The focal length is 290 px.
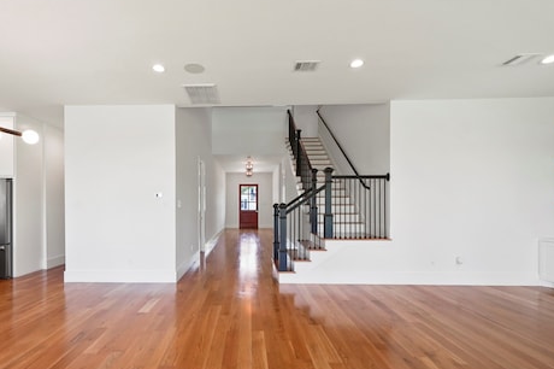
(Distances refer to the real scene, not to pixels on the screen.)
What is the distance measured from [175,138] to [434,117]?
4.13 meters

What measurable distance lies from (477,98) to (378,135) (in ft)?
4.74

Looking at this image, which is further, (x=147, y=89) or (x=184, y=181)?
(x=184, y=181)

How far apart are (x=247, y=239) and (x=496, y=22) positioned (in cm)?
824

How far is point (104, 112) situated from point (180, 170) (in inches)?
59.8

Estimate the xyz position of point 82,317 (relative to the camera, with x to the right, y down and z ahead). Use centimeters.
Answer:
(-220, 150, 294)

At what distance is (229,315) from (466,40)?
12.2 ft

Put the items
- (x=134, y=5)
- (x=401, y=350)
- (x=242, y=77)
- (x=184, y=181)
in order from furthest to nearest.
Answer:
(x=184, y=181), (x=242, y=77), (x=401, y=350), (x=134, y=5)

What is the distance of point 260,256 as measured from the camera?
6892 mm

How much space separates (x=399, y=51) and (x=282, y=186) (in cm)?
645

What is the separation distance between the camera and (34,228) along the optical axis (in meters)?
4.91

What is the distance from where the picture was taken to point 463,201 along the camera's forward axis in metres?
4.97

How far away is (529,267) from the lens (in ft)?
16.3

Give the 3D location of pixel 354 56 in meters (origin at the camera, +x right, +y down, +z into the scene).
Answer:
(0.79, -1.36, 3.33)

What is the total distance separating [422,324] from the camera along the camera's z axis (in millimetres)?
3218

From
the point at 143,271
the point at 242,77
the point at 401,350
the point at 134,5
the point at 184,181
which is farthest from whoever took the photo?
the point at 184,181

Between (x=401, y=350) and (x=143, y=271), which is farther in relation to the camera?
(x=143, y=271)

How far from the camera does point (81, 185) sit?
174 inches

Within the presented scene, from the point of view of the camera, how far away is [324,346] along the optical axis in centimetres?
261

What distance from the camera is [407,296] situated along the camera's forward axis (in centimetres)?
421

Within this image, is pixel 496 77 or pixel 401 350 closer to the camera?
pixel 401 350

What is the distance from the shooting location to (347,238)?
4.99 meters

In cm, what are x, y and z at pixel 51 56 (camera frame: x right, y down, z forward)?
(-238, -134, 285)
